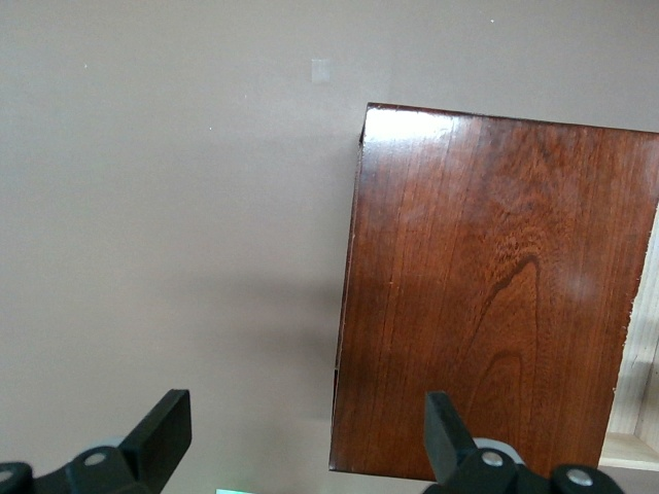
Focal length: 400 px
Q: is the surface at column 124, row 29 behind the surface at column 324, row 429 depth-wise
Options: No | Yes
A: No
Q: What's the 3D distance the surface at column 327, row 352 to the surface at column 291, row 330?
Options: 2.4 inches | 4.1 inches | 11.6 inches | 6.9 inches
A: 2.4 inches
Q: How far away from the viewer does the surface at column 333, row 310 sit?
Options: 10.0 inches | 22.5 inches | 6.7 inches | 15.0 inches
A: 22.5 inches
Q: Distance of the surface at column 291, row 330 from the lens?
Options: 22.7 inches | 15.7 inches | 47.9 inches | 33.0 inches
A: 22.7 inches
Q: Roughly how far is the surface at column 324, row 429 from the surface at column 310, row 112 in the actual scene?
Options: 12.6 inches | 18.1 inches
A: 18.1 inches
